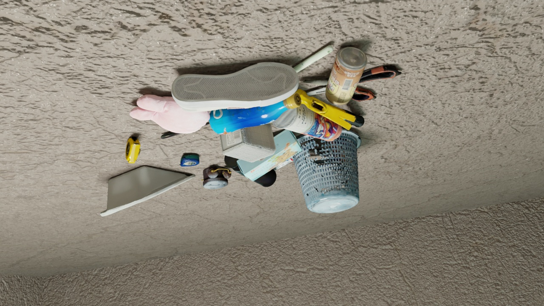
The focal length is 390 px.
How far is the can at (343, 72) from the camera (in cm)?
77.4
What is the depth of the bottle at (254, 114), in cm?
82.9
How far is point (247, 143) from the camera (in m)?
0.911
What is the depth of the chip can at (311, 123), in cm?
92.9
